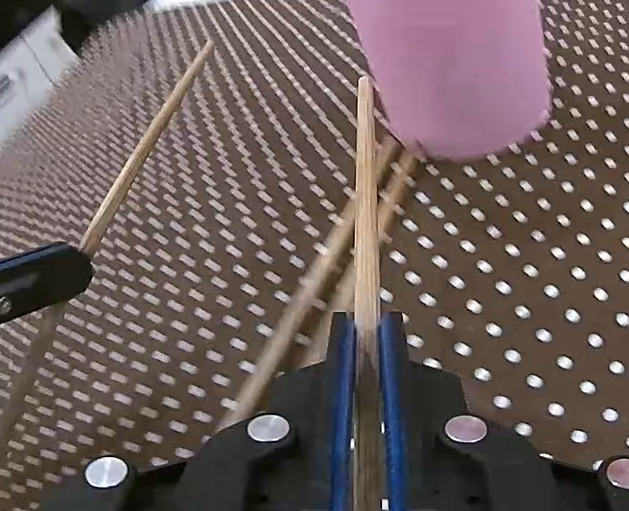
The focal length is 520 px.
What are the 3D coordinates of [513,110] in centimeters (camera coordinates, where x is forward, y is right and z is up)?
(19.4, 8.0, 5.8)

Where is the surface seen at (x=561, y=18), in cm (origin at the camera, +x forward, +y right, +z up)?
(25.0, 13.9, 13.3)

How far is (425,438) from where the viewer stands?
79 millimetres

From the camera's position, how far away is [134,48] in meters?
0.469

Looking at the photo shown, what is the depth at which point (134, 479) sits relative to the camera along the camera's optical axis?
0.069m

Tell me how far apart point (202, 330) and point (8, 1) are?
1219 mm

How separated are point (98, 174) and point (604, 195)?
299 millimetres

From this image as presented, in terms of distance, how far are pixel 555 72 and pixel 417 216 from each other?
0.108 metres

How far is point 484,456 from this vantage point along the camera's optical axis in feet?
0.232

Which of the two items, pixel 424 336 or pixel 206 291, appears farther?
pixel 206 291

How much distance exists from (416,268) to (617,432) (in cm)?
9.3

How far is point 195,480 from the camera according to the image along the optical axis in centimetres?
6.9

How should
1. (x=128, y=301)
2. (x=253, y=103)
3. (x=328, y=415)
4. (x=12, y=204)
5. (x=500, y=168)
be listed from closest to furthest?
(x=328, y=415), (x=500, y=168), (x=128, y=301), (x=253, y=103), (x=12, y=204)

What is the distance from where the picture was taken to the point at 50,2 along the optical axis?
3.566ft

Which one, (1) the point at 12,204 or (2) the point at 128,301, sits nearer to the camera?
(2) the point at 128,301

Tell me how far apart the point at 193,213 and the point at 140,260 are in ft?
0.118

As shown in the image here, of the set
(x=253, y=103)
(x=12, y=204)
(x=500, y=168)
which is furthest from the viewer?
(x=12, y=204)

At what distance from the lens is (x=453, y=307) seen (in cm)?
17.2

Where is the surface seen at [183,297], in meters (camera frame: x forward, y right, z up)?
(0.223, -0.057, -0.019)

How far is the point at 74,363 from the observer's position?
0.223m

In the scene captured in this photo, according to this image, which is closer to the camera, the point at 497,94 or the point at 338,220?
the point at 497,94

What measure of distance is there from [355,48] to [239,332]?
0.200 meters

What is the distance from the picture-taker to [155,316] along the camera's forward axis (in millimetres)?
223
